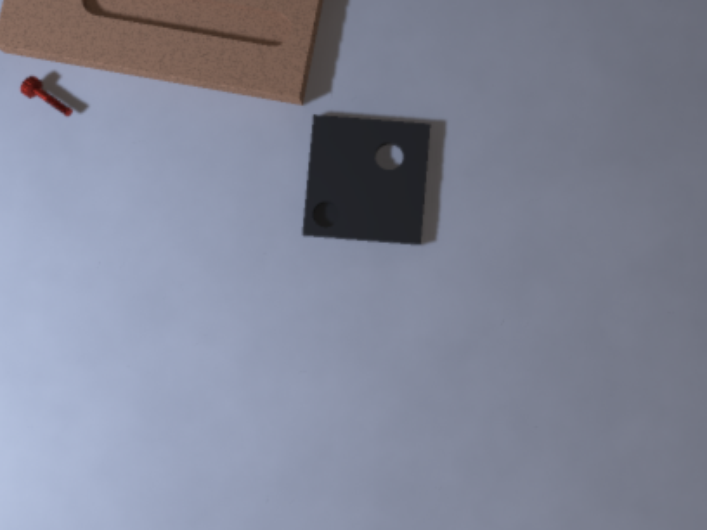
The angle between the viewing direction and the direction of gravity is 6°.
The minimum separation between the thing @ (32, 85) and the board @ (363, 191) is 6.3 in.
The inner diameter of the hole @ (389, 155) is 0.7 in.
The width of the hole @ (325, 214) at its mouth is 0.7 in.
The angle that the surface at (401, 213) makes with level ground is 0°.
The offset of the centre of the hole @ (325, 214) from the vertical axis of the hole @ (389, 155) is 2.3 in.
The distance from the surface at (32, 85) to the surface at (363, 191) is 9.1 in.
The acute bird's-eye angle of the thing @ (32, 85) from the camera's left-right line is 35°.
